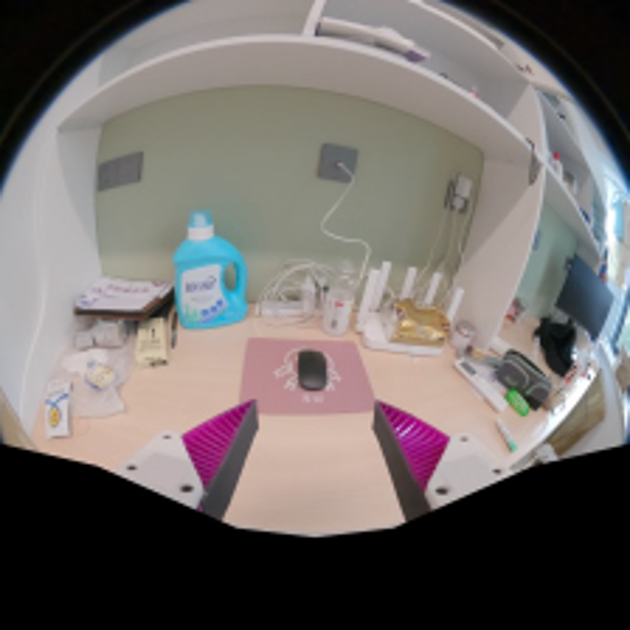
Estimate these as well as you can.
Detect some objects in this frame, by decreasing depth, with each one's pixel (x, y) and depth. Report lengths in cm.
1. white wifi router: [369, 319], 64.6 cm
2. gold foil package: [409, 322], 56.3 cm
3. clear plastic bottle: [338, 299], 55.9 cm
4. black computer mouse: [310, 364], 49.8 cm
5. pink mouse pad: [268, 375], 47.7 cm
6. blue detergent bottle: [201, 260], 47.3 cm

